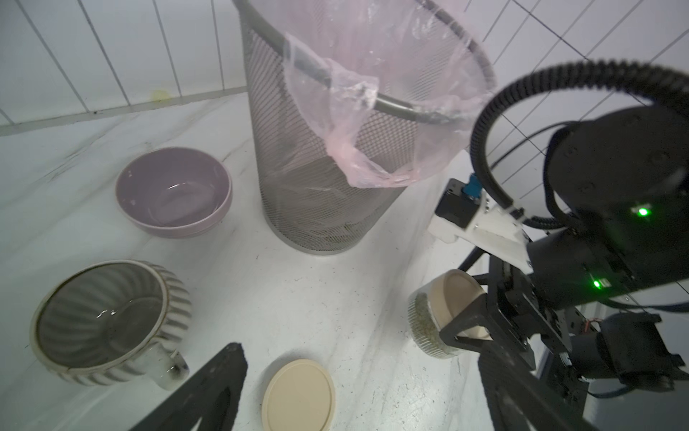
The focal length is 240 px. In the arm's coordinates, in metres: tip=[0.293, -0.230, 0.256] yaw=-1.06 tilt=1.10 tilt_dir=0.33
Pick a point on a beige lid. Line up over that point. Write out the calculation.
Beige lid: at (298, 407)
Where the gripper would land: (290, 378)
Error right in the image ~ 0.011 m
Error up in the image ~ -0.025 m
Image right, in the arm's axes = (cos(yaw), sin(yaw)) = (cos(-1.06), sin(-1.06)) = (0.489, -0.872)
Image up, in the arm's axes = (-sin(yaw), cos(yaw)) = (0.872, 0.489)
Move = error right * image right + error up * image up = 0.011 * (0.489, -0.872) + (-0.025) * (0.872, 0.489) = (-0.016, -0.022) m
Target = tip + move = (0.293, -0.230) + (-0.016, -0.022) = (0.277, -0.252) m
Length of the move = sqrt((-0.016)**2 + (-0.022)**2) = 0.027 m
Already lined up (within 0.02 m)? 0.027 >= 0.02, so no
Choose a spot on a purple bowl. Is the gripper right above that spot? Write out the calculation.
Purple bowl: at (173, 187)
Where the gripper would land: (290, 378)
Error right in the image ~ -0.186 m
Error up in the image ~ 0.202 m
Image right, in the arm's axes = (cos(yaw), sin(yaw)) = (cos(-1.06), sin(-1.06)) = (0.489, -0.872)
Image up, in the arm's axes = (-sin(yaw), cos(yaw)) = (0.872, 0.489)
Move = error right * image right + error up * image up = -0.186 * (0.489, -0.872) + 0.202 * (0.872, 0.489) = (0.085, 0.261) m
Target = tip + move = (0.293, -0.230) + (0.085, 0.261) = (0.378, 0.031) m
Length of the move = sqrt(0.085**2 + 0.261**2) = 0.274 m
Lined up (within 0.02 m)? 0.274 >= 0.02, so no
